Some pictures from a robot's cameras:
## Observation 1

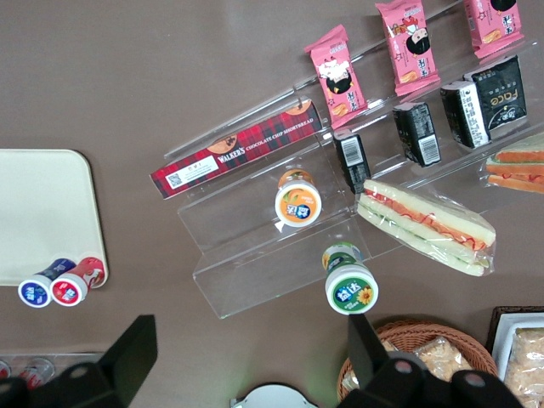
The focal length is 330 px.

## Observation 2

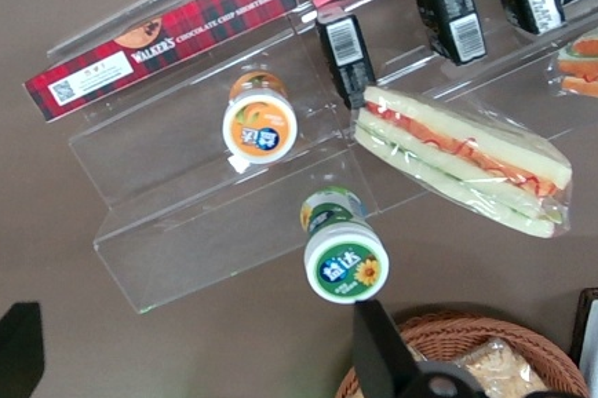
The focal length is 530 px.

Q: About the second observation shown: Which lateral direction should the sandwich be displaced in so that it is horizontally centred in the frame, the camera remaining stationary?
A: Left.
